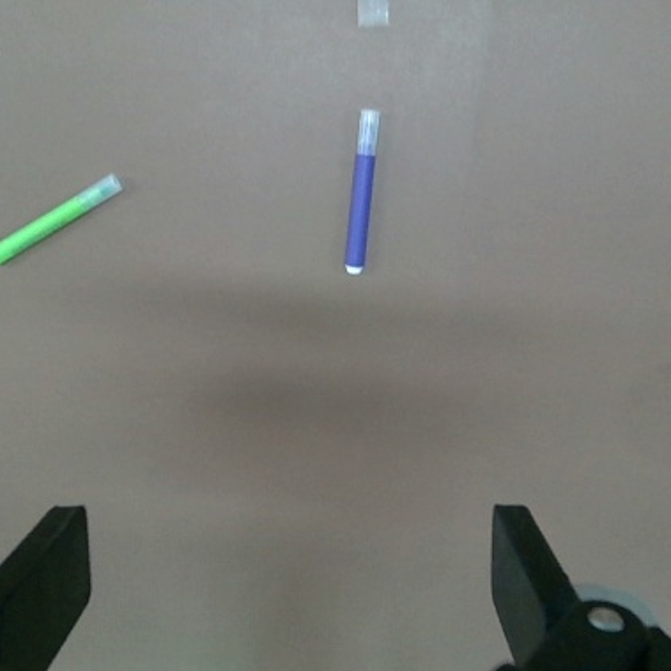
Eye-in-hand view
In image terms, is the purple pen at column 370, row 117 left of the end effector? no
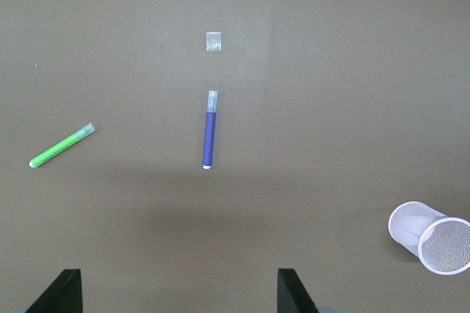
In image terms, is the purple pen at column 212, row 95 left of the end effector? no
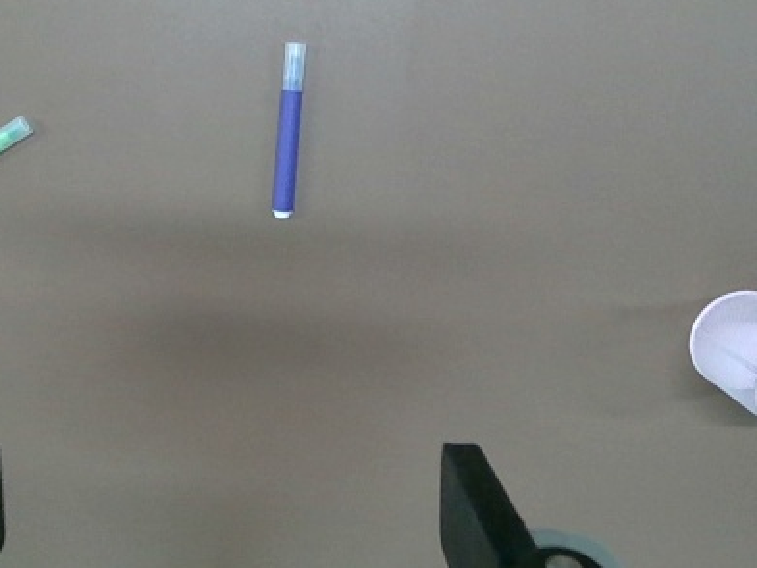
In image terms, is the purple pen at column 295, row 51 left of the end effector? no
